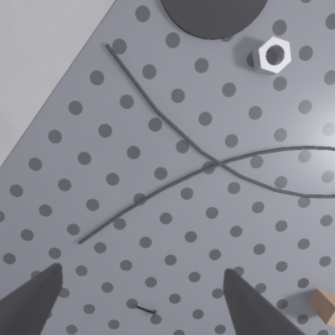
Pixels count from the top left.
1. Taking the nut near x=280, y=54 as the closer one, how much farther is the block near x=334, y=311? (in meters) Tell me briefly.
0.034m.
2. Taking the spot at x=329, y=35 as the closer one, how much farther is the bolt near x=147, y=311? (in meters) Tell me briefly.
0.039m.
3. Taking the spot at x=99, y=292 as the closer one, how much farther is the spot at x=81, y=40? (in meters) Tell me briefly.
0.706m.
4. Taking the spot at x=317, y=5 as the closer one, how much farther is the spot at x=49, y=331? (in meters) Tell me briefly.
0.046m.
